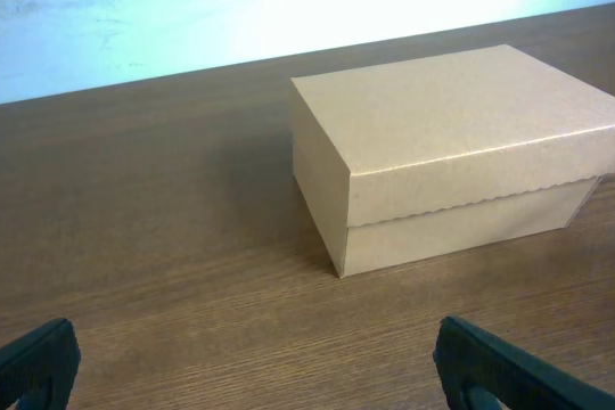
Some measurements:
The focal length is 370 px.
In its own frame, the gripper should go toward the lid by 13.2 cm right and 1.4 cm up.
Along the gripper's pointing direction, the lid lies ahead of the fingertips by 16.1 cm.
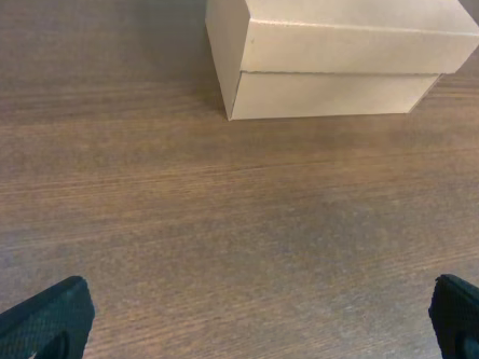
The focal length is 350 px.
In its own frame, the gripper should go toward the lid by 6.1 cm right and 5.7 cm up.
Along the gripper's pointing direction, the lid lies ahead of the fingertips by 18.9 cm.
